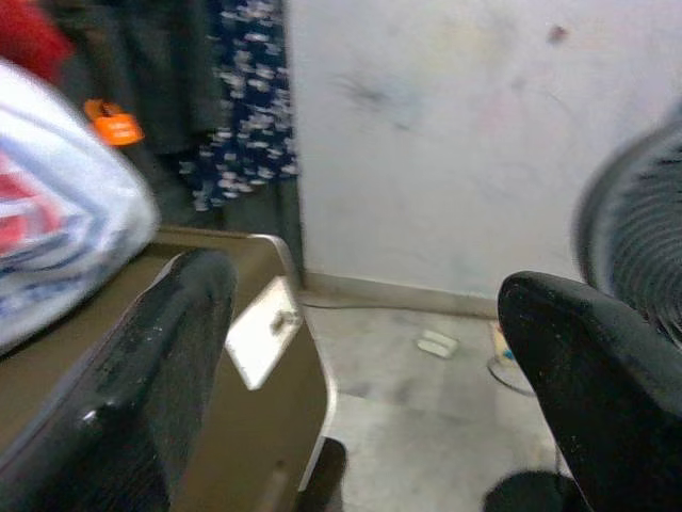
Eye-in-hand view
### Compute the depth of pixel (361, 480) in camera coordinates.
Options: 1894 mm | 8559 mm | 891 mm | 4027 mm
891 mm

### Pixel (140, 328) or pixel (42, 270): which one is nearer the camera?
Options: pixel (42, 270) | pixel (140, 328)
pixel (140, 328)

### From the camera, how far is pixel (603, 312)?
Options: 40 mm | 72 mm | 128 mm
72 mm

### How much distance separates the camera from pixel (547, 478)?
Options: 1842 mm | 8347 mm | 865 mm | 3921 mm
865 mm

